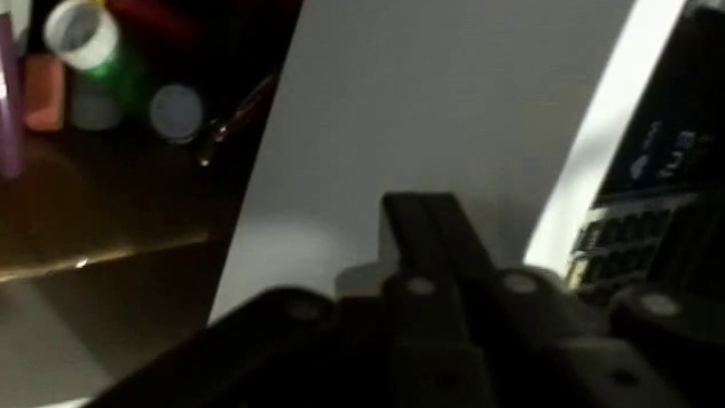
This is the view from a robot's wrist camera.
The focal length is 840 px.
**Question:** Which is nearer to the camera, would you say: the spot at 70,329 or the spot at 470,208?
**Answer:** The spot at 470,208

**Question:** Give an estimate of the distance between the spot at 139,24 and the spot at 70,329.
**Answer:** Roughly 0.103 m

**Question:** which one is more distant the spot at 76,203 or the spot at 469,370
**Answer:** The spot at 76,203

**Question:** Which is farther away in this picture, the spot at 139,24 or the spot at 199,272?
**Answer:** The spot at 199,272

**Question:** In this picture, how far from the camera is the spot at 125,146?
**Answer:** Roughly 0.293 m

